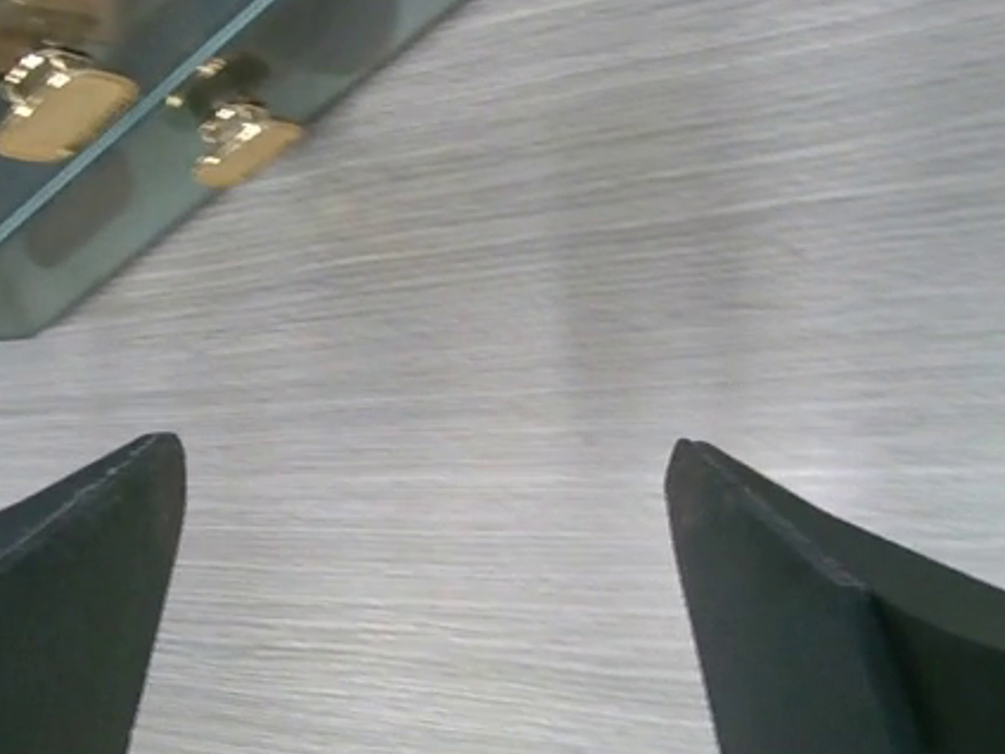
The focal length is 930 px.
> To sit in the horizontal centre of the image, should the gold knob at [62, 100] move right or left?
right
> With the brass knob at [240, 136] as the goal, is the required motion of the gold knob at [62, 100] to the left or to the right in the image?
right
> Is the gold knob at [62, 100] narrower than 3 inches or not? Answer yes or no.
yes
